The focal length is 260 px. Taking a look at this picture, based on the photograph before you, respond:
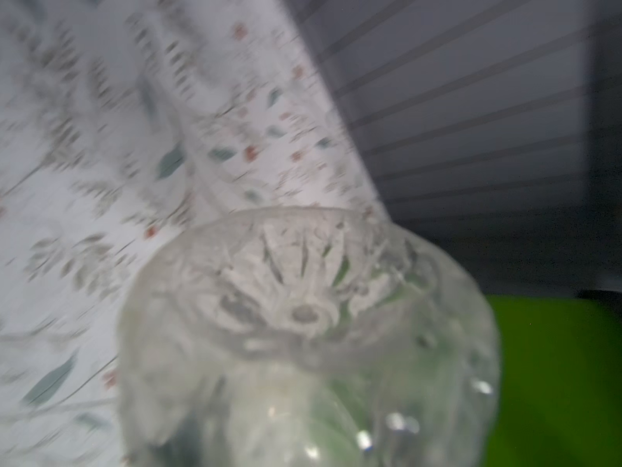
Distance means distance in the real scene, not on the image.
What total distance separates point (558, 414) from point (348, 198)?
0.315 m

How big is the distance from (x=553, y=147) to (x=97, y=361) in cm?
54.2

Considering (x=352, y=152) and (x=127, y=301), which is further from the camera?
(x=352, y=152)

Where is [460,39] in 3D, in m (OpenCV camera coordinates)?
(0.178, -0.217, 0.323)

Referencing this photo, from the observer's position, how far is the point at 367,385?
14.9 centimetres

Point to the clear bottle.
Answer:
(307,343)

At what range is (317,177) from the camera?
377mm

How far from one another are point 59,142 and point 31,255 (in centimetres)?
7.4

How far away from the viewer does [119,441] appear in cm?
19.2

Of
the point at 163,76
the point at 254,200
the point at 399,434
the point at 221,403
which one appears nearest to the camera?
the point at 221,403

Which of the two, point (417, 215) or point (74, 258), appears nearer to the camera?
point (74, 258)

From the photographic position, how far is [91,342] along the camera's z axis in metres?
0.183

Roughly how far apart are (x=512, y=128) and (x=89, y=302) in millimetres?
502

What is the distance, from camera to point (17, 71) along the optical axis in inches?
6.30

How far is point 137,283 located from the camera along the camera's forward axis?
0.203m

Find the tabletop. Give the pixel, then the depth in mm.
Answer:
[45, 201], 167 mm

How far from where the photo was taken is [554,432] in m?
0.220

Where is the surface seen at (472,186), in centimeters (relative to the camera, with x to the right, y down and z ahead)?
(26.6, -7.3, 45.0)

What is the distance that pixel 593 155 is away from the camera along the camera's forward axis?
348mm
